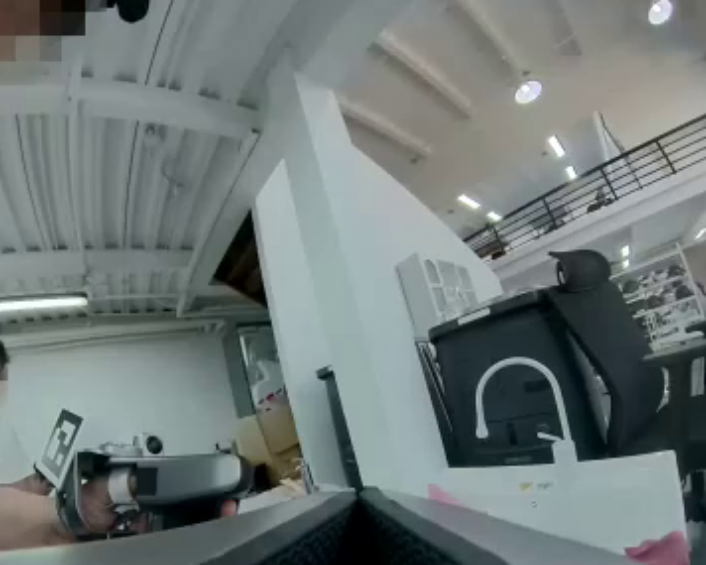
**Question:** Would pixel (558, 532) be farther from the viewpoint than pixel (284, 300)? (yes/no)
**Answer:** No

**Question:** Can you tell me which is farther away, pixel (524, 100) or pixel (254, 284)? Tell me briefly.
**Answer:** Pixel (524, 100), it's more distant.

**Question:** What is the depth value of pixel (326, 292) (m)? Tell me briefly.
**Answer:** It's 1.06 m away.

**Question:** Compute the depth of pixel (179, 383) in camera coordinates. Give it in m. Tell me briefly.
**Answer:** I'd estimate 3.22 m.

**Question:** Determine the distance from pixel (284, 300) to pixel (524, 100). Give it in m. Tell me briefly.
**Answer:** Around 5.20 m.

